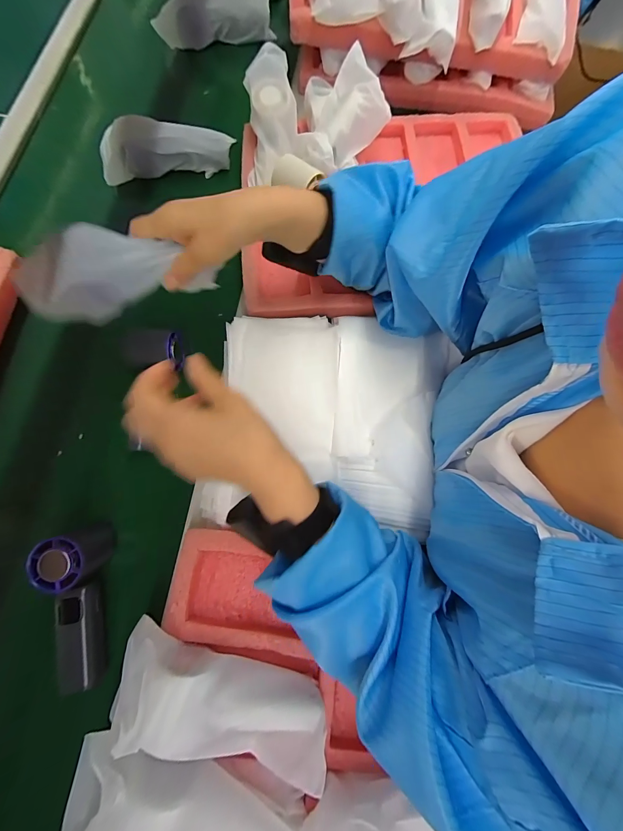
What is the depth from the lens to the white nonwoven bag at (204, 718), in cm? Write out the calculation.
Edge pixels: (119, 685), (325, 727)
Physical span parallel to the image plane ≈ 18.1 cm
Apparent span = sqrt((325 - 119)^2 + (727 - 685)^2) = 210 px
Focal length ≈ 310 px
Distance from the camera = focal length * physical span / apparent span = 310 * 18.1 / 210 = 26.7 cm
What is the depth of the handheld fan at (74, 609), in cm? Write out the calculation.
Edge pixels: (52, 538), (93, 688)
Physical span parallel to the image plane ≈ 16.2 cm
Apparent span = sqrt((93 - 52)^2 + (688 - 538)^2) = 156 px
Distance from the camera = focal length * physical span / apparent span = 310 * 16.2 / 156 = 32.2 cm
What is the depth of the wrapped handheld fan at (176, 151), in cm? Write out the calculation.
Edge pixels: (99, 153), (236, 141)
Physical span parallel to the image plane ≈ 20.7 cm
Apparent span = sqrt((236 - 99)^2 + (153 - 141)^2) = 138 px
Distance from the camera = focal length * physical span / apparent span = 310 * 20.7 / 138 = 46.5 cm
